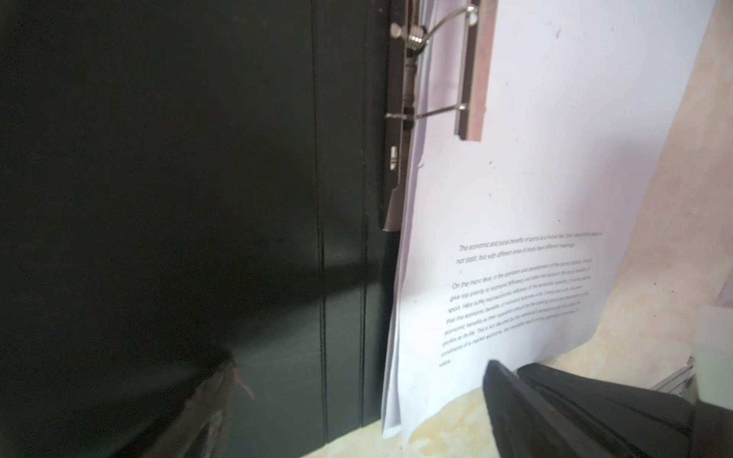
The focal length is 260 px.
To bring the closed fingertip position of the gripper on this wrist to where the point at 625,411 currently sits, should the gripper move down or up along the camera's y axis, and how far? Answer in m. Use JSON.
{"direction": "down", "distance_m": 0.047}

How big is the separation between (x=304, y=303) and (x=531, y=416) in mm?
78

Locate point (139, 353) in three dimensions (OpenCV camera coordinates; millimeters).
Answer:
(-68, 36, 80)

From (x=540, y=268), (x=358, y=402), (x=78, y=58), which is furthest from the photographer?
(x=540, y=268)

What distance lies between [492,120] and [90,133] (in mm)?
138

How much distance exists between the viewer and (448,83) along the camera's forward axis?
3.72 inches

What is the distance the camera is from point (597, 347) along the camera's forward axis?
25.9 centimetres

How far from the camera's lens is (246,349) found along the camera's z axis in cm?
9.6

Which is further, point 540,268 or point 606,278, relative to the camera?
point 606,278

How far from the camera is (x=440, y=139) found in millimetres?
105

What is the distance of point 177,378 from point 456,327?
130mm

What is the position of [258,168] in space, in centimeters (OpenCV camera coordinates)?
(-3.2, -1.8, 8.1)

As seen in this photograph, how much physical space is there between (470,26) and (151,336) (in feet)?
0.435

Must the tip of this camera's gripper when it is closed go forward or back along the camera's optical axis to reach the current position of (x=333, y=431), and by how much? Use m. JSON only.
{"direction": "forward", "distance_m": 0.035}

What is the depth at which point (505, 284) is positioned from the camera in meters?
0.154

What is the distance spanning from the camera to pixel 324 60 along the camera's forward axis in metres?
0.081

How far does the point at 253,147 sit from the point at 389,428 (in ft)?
0.495

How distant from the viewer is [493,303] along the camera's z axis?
15.5 centimetres

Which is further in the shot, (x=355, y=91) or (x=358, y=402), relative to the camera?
(x=358, y=402)

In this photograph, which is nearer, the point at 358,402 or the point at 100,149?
the point at 100,149

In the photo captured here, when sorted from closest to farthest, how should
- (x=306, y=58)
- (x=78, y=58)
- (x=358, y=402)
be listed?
(x=78, y=58) → (x=306, y=58) → (x=358, y=402)

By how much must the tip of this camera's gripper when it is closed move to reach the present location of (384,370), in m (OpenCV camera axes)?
(0.014, 0.017, 0.038)

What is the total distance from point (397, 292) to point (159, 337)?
8.9 centimetres

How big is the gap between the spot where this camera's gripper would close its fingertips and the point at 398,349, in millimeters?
40

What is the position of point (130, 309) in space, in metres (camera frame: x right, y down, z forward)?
(-0.067, 0.022, 0.076)

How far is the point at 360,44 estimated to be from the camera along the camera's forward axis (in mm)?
84

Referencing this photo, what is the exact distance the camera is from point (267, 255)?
0.294ft
